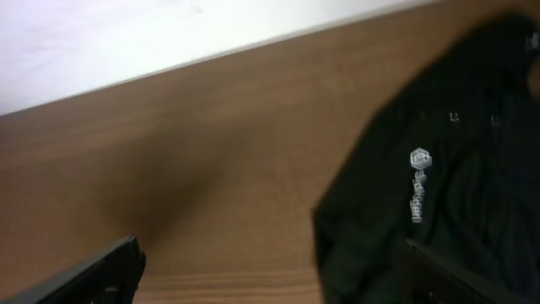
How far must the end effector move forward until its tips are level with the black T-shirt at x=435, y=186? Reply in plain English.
The approach-axis offset between the TCP and the black T-shirt at x=435, y=186 is 19.6 cm.
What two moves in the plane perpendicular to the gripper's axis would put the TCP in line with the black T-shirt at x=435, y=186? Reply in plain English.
In the tool frame, pointing the fingers straight at the black T-shirt at x=435, y=186 calls for a shift of 19.1 cm right and 9.4 cm down.
